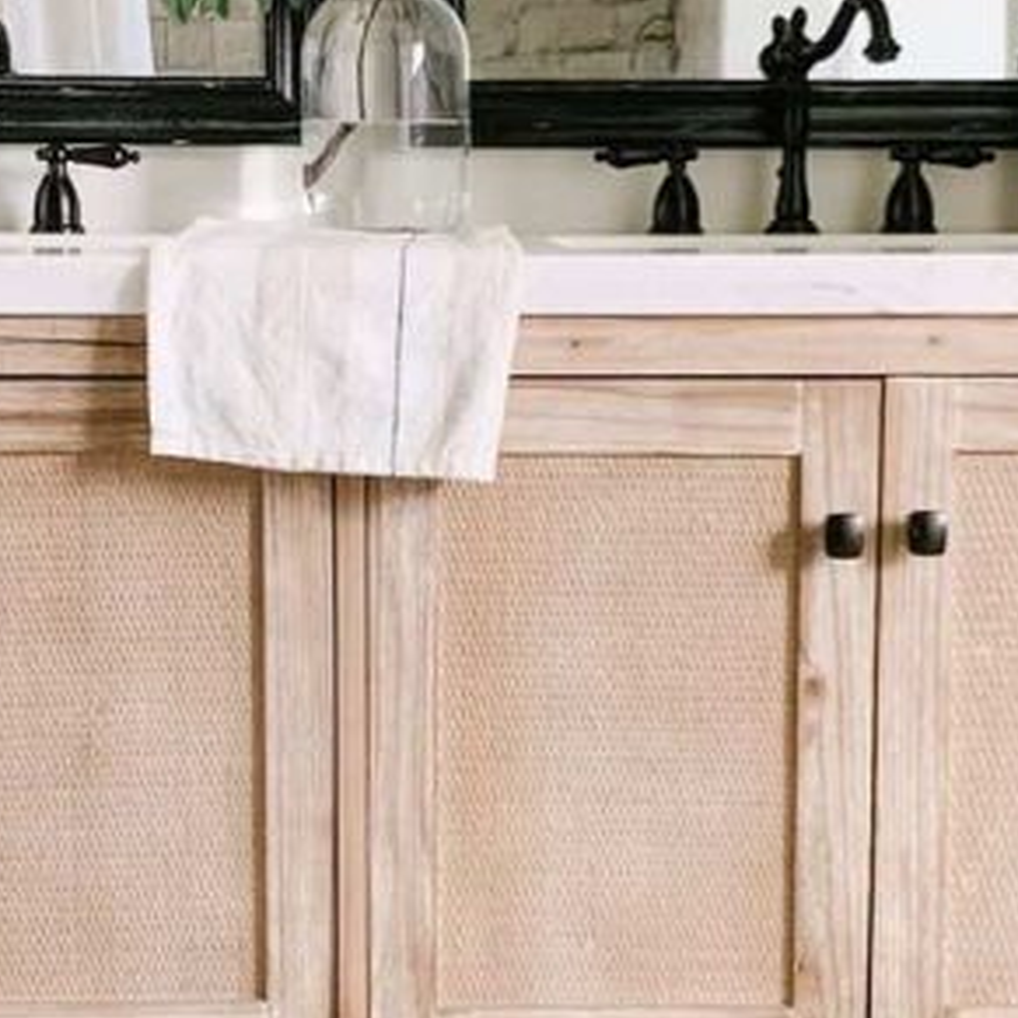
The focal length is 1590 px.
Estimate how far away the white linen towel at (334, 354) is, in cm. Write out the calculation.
Edges: (146, 347), (515, 347)
True size: about 28.3 cm
Apparent size = 515 - 146 = 369 px
Distance from the camera = focal length * true size / apparent size = 1590 * 28.3 / 369 = 121.9 cm
